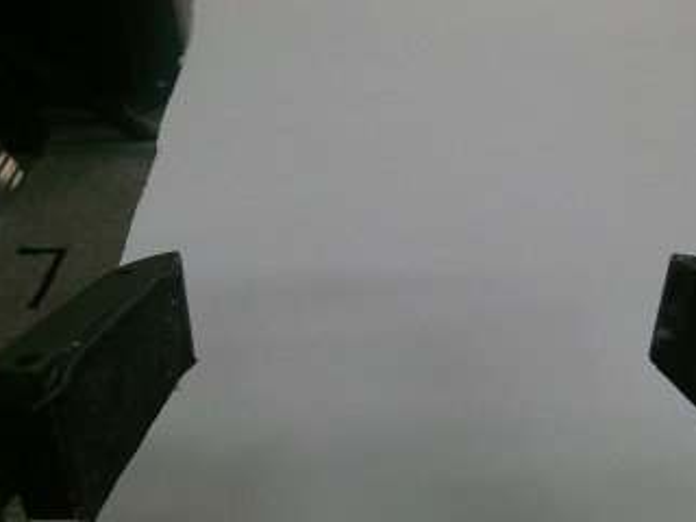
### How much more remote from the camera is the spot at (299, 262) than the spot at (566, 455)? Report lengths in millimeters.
53

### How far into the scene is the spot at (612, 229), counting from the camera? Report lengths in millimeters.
217

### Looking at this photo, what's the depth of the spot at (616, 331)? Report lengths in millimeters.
179

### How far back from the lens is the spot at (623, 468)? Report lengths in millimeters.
146

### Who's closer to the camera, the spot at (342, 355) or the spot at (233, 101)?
spot at (342, 355)

